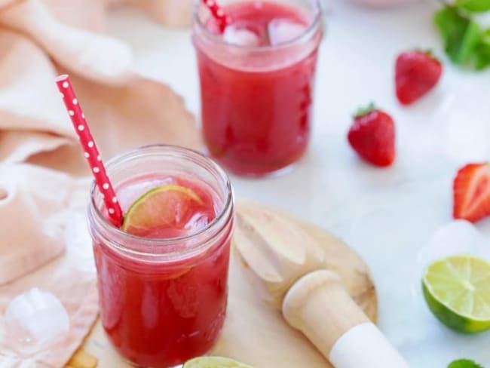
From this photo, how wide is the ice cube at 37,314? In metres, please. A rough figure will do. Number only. 0.03
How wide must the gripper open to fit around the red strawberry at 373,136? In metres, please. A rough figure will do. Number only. 0.03
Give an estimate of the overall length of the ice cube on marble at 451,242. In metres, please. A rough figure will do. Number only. 0.04
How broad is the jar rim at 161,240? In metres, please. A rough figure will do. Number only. 0.07
